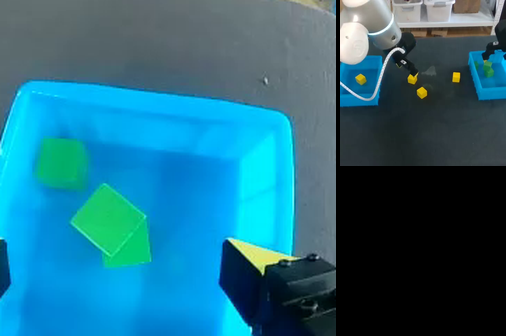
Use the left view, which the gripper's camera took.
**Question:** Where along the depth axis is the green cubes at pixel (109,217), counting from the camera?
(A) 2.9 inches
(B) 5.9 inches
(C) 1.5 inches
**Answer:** (B) 5.9 inches

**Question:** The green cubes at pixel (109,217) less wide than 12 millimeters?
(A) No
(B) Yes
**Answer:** (A) No

